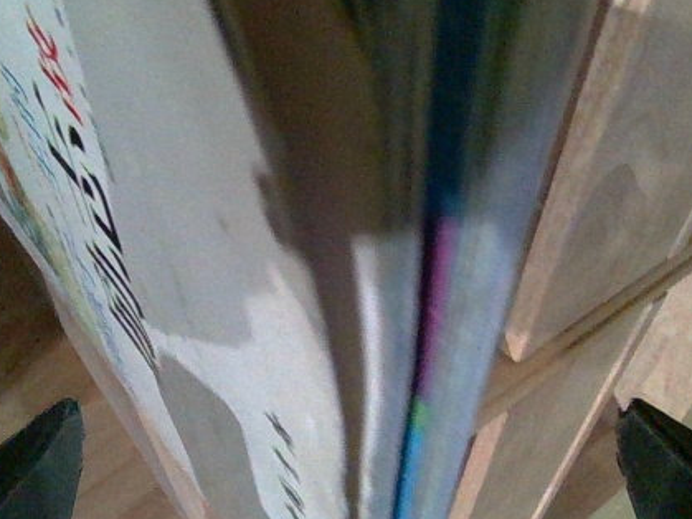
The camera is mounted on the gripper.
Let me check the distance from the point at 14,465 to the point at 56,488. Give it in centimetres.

My estimate is 1.1 centimetres.

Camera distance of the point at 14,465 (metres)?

It's about 0.078 metres away.

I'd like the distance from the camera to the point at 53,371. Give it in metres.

Around 0.352 metres.

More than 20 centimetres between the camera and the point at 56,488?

no

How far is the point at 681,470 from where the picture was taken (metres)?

Looks like 0.090 metres.

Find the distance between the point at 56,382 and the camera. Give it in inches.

Around 13.6 inches.

